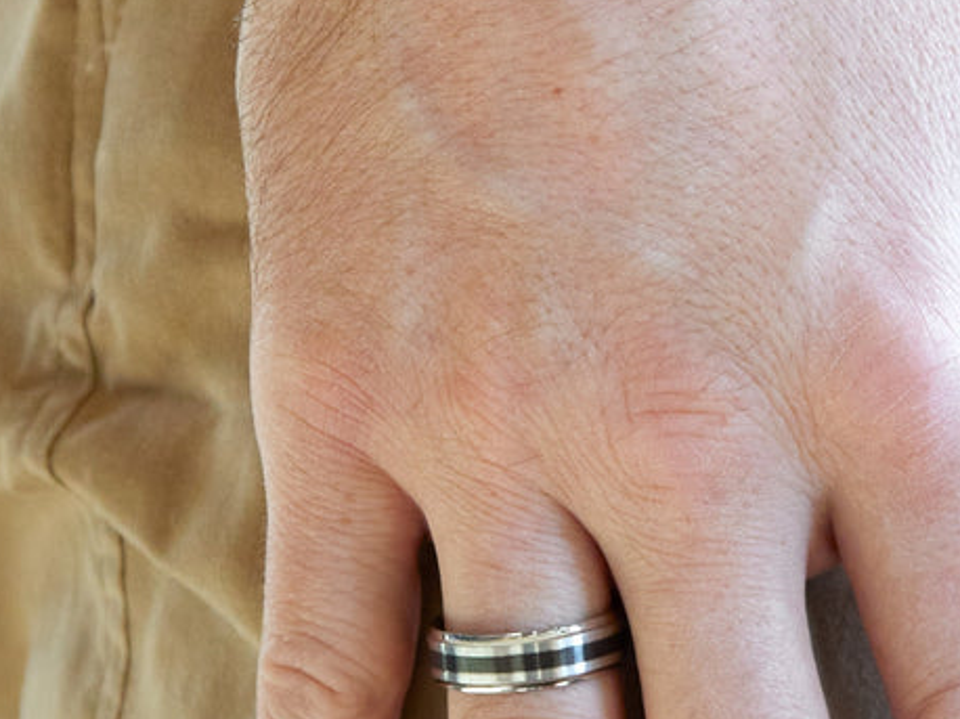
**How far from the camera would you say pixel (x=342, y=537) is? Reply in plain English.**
Its depth is about 11.3in.

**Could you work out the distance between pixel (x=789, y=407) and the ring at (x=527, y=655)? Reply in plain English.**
Somewhere around 1.6in.

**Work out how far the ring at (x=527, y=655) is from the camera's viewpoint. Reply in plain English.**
I'd say 11.0in.

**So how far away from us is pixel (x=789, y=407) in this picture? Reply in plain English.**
Maybe 10.8in.

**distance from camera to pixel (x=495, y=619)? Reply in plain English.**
About 11.0in.

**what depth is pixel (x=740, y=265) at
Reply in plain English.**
The depth is 10.8in.

